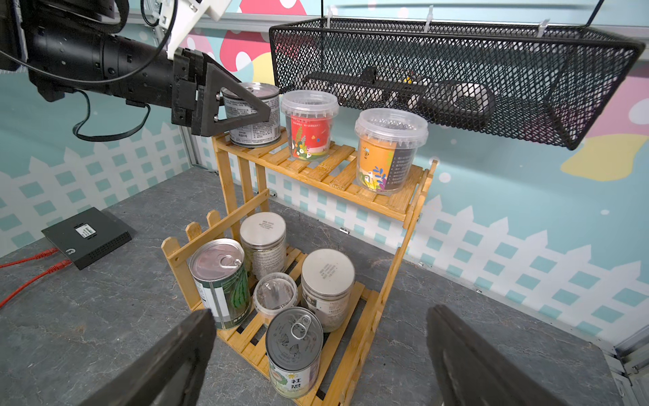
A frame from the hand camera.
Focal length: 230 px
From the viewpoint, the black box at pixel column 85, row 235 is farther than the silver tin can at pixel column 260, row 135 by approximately 20 centimeters.
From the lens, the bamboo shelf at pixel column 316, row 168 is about 28 centimeters away.
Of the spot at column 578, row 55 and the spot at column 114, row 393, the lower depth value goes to the spot at column 114, row 393.
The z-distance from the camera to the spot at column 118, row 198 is 69 centimeters.
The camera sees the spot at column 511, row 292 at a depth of 49 centimeters.
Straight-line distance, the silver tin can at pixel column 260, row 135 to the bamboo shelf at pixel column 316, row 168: 9 centimeters.
